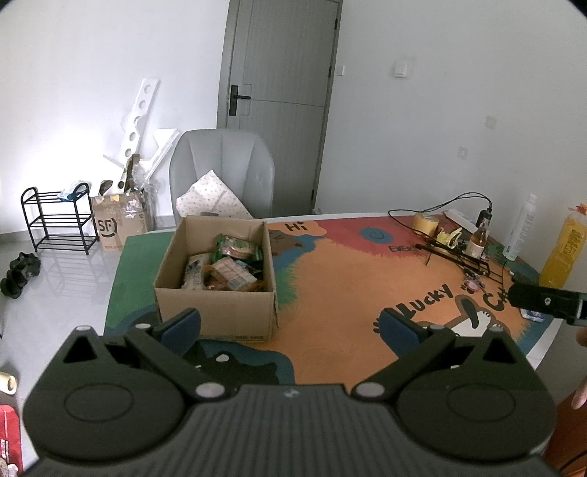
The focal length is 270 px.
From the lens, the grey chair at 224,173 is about 1.2 m away.
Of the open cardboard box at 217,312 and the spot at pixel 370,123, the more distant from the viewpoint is the spot at pixel 370,123.
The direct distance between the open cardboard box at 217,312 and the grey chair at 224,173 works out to 1.0 m.
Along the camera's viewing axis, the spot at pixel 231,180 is 1.2 m out.
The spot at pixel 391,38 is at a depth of 1.2 m.
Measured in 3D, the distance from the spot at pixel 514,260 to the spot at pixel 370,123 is 1.2 m.
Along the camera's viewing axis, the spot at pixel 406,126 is 1.3 m out.
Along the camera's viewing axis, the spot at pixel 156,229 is 2.0 m out.
